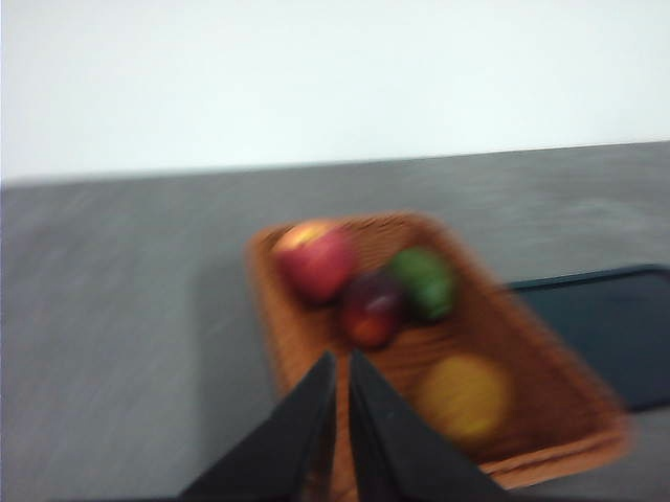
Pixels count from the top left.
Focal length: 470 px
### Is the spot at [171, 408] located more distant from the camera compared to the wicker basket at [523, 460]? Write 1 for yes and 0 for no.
1

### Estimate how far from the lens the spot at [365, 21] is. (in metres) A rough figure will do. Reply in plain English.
The spot at [365, 21] has a depth from the camera of 0.68 metres.

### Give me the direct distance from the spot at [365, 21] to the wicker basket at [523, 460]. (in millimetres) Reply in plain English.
From the spot at [365, 21] to the wicker basket at [523, 460] it is 612 millimetres.

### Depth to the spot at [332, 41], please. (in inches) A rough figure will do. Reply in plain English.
The spot at [332, 41] sits 27 inches from the camera.

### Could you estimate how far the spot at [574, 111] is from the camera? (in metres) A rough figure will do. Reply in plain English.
From where the picture was taken, the spot at [574, 111] is about 0.85 metres away.

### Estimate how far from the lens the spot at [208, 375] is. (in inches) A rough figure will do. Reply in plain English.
From where the picture was taken, the spot at [208, 375] is about 15 inches away.

